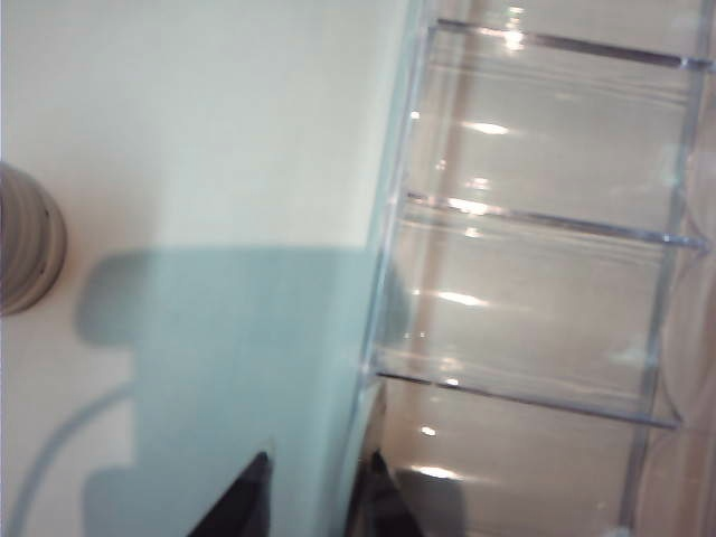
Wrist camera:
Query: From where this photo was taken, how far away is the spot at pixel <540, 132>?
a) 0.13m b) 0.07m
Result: a
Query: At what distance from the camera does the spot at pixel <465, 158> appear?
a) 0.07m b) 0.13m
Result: b
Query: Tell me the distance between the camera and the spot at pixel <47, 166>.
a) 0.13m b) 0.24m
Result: a
